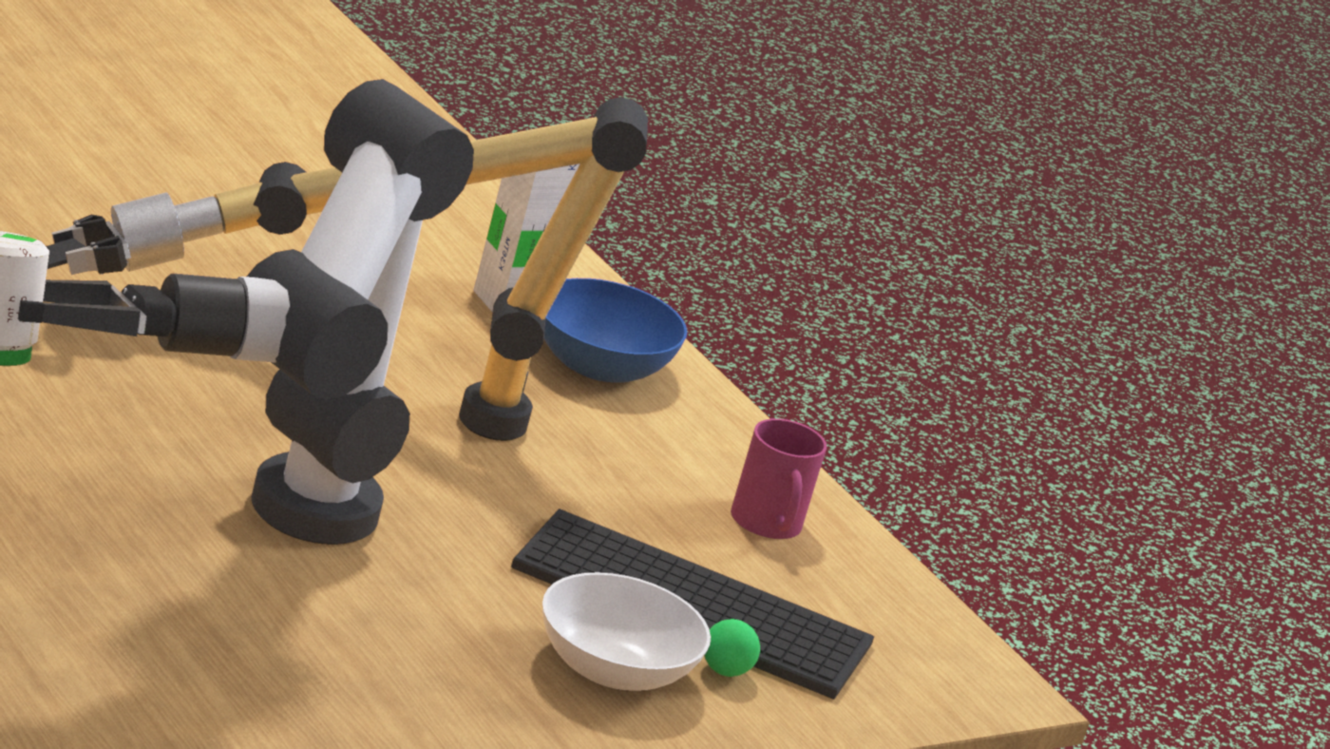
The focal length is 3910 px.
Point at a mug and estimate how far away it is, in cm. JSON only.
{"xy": [778, 478], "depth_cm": 413.0}
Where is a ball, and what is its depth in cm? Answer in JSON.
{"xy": [732, 648], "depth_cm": 385.9}
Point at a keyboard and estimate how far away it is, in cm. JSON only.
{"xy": [714, 595], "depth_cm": 399.4}
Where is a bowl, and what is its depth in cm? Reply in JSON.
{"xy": [612, 330], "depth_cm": 446.5}
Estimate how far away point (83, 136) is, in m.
4.61
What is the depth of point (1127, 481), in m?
6.53
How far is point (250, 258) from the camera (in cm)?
443.9
